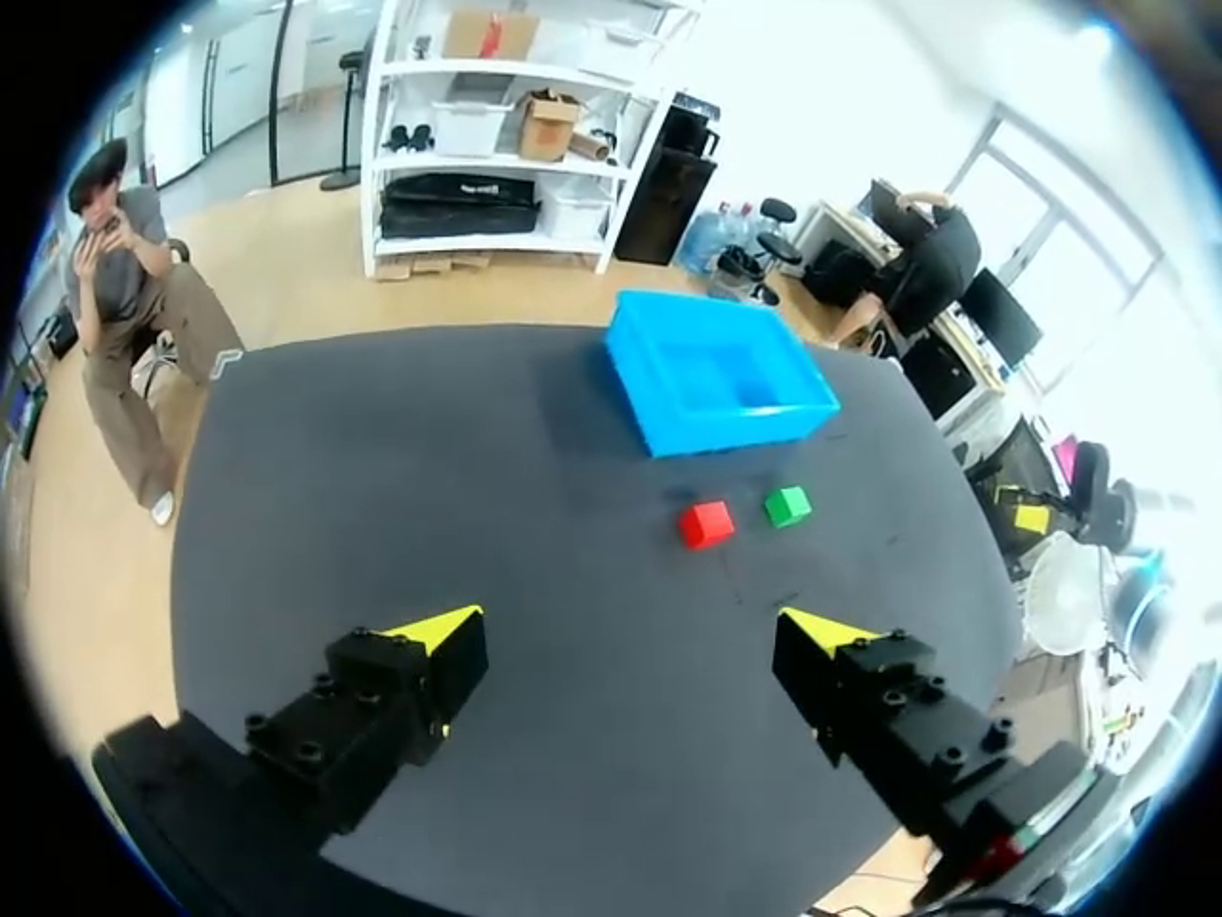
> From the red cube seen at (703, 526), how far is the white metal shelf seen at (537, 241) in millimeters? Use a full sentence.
The straight-line distance between the red cube seen at (703, 526) and the white metal shelf seen at (537, 241) is 1680mm.
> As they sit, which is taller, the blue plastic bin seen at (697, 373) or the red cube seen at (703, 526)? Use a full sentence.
The one that's taller is the blue plastic bin.
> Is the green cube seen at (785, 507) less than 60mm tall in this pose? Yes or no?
yes
